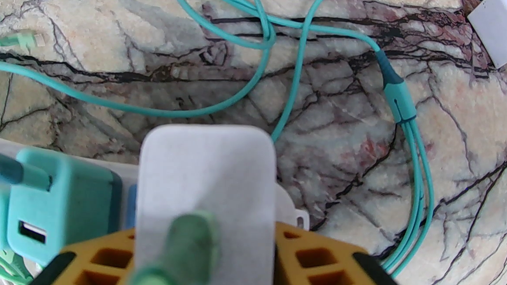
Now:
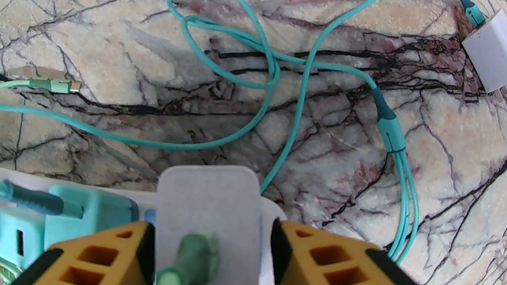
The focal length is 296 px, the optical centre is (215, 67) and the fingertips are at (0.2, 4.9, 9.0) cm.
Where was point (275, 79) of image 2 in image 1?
[270, 41]
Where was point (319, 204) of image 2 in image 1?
[322, 182]
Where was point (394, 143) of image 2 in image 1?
[403, 111]
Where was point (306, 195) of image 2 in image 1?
[307, 171]
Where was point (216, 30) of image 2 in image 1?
out of view
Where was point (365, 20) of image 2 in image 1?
out of view
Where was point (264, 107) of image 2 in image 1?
[259, 72]
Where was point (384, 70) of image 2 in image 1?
[387, 39]
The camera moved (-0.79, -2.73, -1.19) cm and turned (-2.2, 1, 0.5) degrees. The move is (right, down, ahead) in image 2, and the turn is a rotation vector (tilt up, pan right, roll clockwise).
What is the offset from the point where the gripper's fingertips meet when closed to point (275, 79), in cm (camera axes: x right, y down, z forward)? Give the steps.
In image 1: (270, 41)
Lens distortion: small
Without the rotation = (270, 41) rotated by (2.2, -1, -0.5) degrees = (265, 29)
Shift in y = 29 − 79 = -50 px
Pixels from centre = 29 − 67 = -38 px
Depth = (focal length × move down − pixels from centre × move ahead) / shift = (296 × (-2.73) − (-38) × (-1.19)) / (-50) = (-808.08 − 45.22) / (-50) = -853.3 / (-50) = 17.1 cm
Right of the camera = (x − centre x) × depth / focal length = (275 − 215) × 17.1 / 296 = 3.5 cm
Down from the camera = (y − centre y) × depth / focal length = (79 − 67) × 17.1 / 296 = 0.7 cm
Offset = (right, down, depth) − fingertips = (3.5, 0.7, 17.1) − (0.2, 4.9, 9.0) = (3.3, -4.2, 8.1) cm
Between the fingers? no
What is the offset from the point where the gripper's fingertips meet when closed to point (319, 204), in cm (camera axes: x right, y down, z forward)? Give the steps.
In image 1: (322, 182)
Lens distortion: too large to triangulate
Depth by eye ≈ 15.3 cm
Right of the camera ≈ 6.2 cm
Down from the camera ≈ 8.2 cm
Offset = (right, down, depth) − fingertips = (6.2, 8.2, 15.3) − (0.2, 4.9, 9.0) = (6.0, 3.3, 6.3) cm
Between the fingers? no
